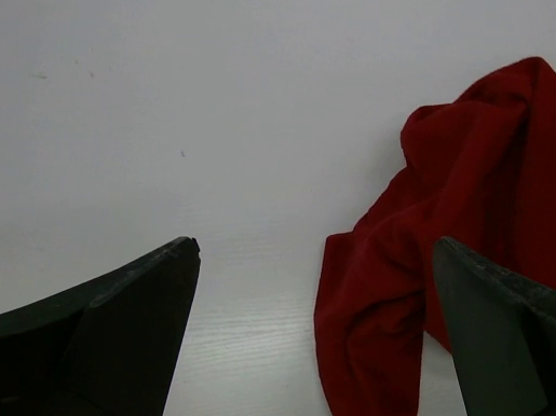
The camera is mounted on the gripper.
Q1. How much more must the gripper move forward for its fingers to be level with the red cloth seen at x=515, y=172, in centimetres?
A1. 10.3 cm.

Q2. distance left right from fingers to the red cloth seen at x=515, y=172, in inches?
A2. Right 4.9 in.

